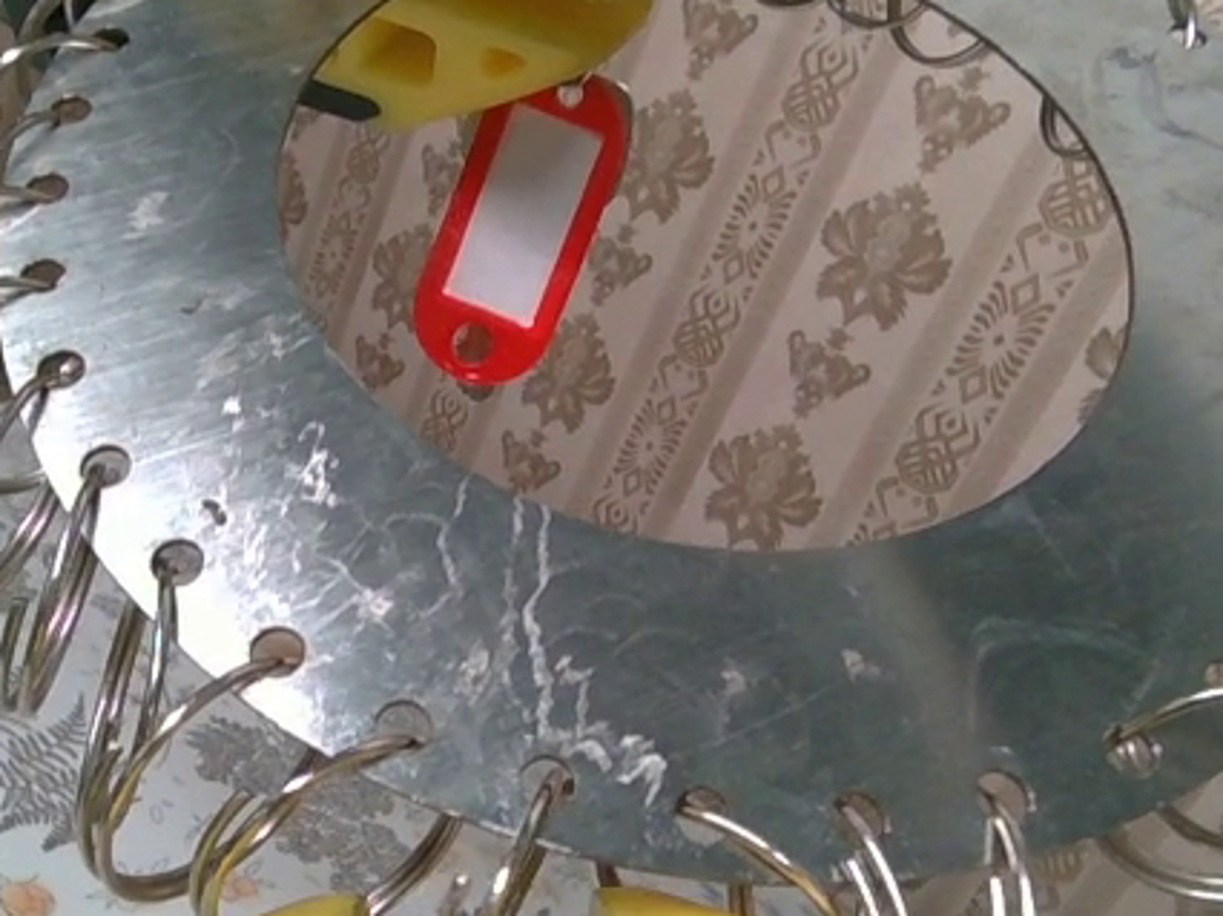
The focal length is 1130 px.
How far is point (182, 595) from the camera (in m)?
0.088
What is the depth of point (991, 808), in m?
0.082
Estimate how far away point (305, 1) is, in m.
0.123
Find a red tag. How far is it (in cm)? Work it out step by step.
Position in the image: (541, 170)
Edges: (453, 198), (587, 250)
Size in pixels = sqrt((587 - 453)^2 + (250 - 198)^2) = 144 px
Real size ≈ 2.1 cm
Distance from the camera = focal length * real size / size in pixels = 1130 * 2.1 / 144 = 16.5 cm
